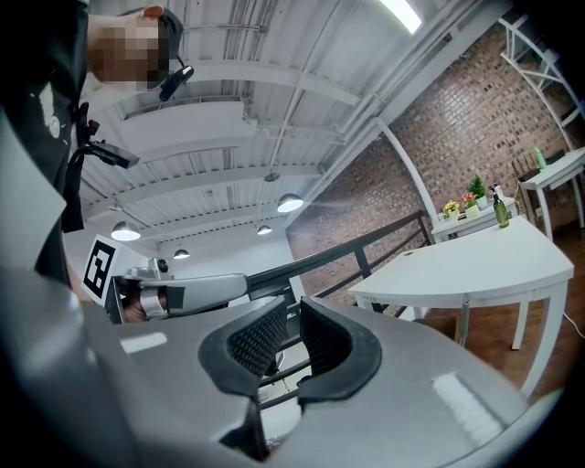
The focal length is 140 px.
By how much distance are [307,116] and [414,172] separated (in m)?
1.77

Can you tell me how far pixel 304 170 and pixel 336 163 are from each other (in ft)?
2.50

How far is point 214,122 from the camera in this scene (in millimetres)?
1189

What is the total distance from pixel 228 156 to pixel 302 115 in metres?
1.42

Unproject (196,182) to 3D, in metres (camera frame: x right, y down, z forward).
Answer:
(-1.751, -0.883, 2.151)

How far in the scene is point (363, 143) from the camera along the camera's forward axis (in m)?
2.08

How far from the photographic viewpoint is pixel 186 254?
362.8cm

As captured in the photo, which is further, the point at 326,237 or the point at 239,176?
the point at 326,237

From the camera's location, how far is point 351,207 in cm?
278.6

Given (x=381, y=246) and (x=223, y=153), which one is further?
(x=381, y=246)

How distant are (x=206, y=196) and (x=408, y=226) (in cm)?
421.7

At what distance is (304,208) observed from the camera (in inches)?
178.04

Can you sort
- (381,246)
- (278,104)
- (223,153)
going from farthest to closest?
(381,246), (223,153), (278,104)

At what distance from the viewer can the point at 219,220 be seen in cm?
402.3

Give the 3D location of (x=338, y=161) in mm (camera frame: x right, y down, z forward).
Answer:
(957, -1430, 2594)

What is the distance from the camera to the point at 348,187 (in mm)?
2725

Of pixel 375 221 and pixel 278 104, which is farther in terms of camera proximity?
pixel 375 221

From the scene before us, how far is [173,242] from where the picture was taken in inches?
180.08

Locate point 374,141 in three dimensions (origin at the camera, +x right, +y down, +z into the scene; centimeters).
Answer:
(140.3, -152.9, 191.4)

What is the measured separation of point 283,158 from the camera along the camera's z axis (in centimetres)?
270.3

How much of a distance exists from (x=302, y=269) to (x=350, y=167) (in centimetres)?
260.0

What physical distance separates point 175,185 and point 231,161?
1.15 meters

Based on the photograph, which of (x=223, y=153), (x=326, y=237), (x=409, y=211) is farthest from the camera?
(x=326, y=237)
